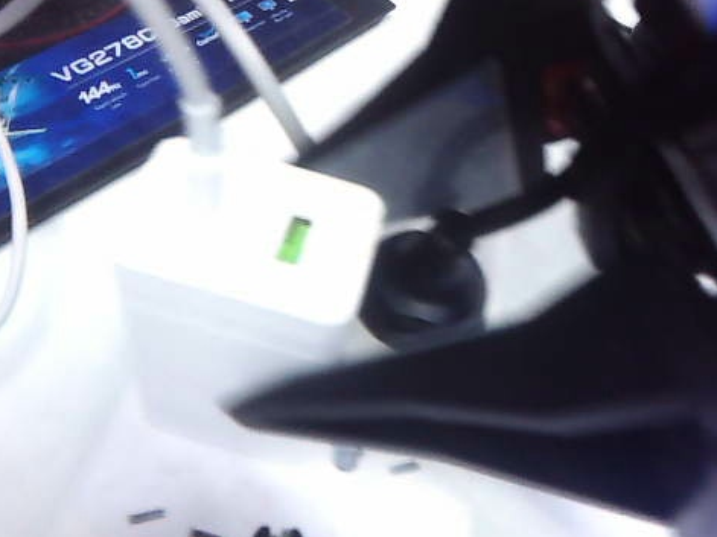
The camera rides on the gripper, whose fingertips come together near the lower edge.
Does the extended centerline of the gripper come within 3 centimetres of the white charger at x=251, y=301?
A: Yes
B: No
A
In the approach direction, what's the distance between the fingertips and the white charger at x=251, y=301?
A: 6.3 centimetres
B: 3.4 centimetres
C: 11.4 centimetres
D: 1.9 centimetres
B
